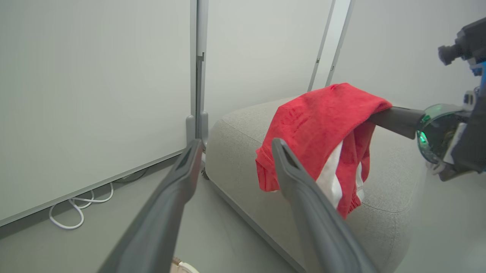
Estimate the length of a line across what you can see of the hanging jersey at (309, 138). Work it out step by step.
Real size ≈ 12.1 cm
Endpoints: (270, 125), (369, 159)
Size in pixels = sqrt((369 - 270)^2 + (159 - 125)^2) = 105 px
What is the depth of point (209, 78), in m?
0.812
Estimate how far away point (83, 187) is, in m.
0.599
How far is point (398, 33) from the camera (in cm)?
103.9
